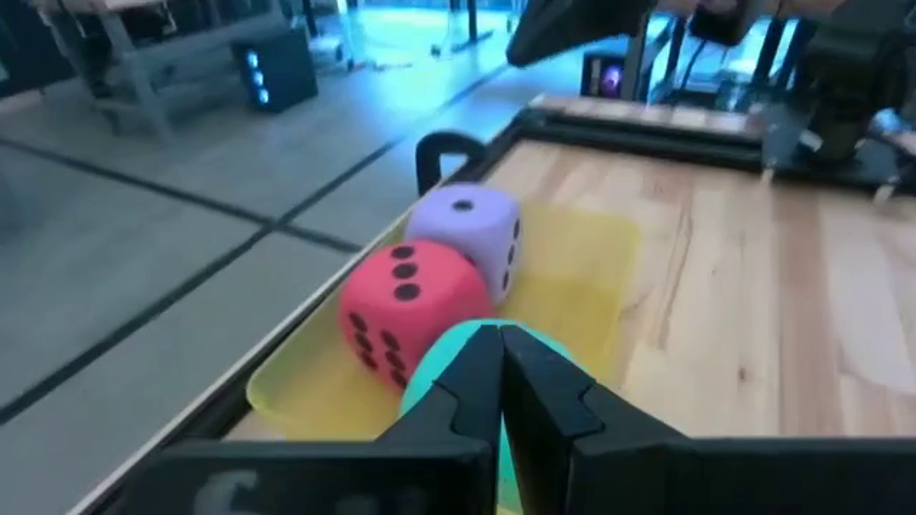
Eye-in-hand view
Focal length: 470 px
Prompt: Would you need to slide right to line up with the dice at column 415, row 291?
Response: no

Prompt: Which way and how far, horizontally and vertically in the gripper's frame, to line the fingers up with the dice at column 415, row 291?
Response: left: 3.9 centimetres, down: 6.1 centimetres

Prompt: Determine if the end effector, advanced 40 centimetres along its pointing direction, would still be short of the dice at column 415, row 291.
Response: no

